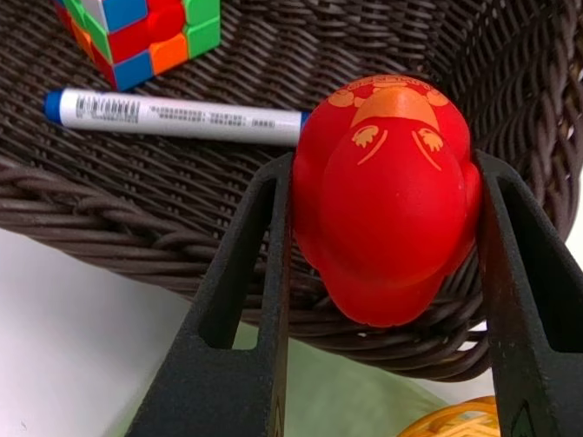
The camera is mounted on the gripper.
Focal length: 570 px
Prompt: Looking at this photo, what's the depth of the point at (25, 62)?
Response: 27.1 cm.

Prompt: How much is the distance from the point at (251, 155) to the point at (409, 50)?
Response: 9.7 cm.

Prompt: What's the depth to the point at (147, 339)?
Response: 22.7 cm.

